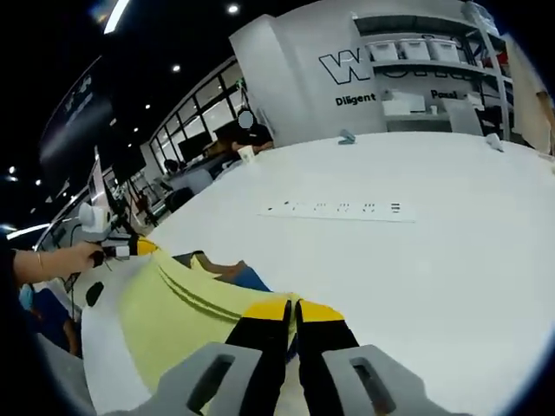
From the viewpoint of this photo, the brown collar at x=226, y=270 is 240 mm away.
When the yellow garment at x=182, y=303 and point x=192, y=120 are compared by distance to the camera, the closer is the yellow garment at x=182, y=303.
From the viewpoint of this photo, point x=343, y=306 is 154 mm away.
